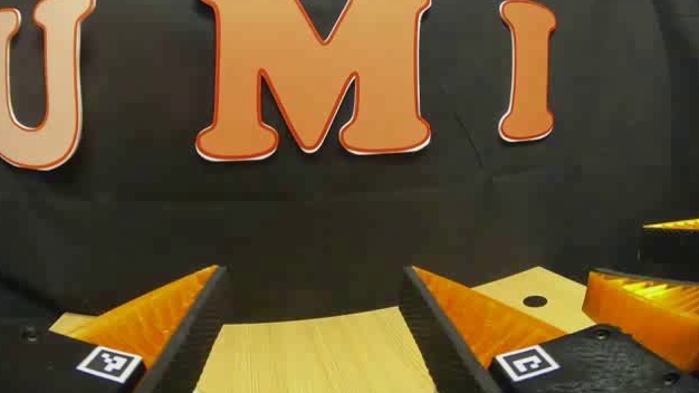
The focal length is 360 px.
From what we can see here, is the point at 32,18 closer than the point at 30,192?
Yes

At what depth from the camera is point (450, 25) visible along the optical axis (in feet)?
1.781

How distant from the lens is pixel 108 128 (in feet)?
1.467

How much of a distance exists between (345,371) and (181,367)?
55.1 centimetres

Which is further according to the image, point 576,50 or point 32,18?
point 576,50

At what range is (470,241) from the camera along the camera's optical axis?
699 mm

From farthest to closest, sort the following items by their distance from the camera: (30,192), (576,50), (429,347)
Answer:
(576,50)
(30,192)
(429,347)

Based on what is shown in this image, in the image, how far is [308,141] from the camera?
545 millimetres

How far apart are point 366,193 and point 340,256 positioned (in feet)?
0.468

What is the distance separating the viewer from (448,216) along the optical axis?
0.669 meters

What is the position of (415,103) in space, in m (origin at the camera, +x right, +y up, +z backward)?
(0.113, 0.172, -0.567)

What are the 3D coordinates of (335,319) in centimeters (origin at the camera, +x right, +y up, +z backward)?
(-2.3, -29.4, -70.6)

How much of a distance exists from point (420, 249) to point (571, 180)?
1.324 feet

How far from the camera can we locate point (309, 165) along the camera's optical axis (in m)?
0.575

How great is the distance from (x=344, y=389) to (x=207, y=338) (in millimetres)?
496

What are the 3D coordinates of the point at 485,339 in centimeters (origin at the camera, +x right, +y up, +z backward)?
(4.0, -5.0, -9.4)

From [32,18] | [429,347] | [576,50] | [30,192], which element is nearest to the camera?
[429,347]

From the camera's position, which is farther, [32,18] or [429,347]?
[32,18]

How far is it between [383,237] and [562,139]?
1.518ft

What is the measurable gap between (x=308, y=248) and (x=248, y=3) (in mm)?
473

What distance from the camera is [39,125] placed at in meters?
0.401

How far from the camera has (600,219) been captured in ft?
2.521

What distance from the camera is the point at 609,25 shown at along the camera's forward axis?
0.630m
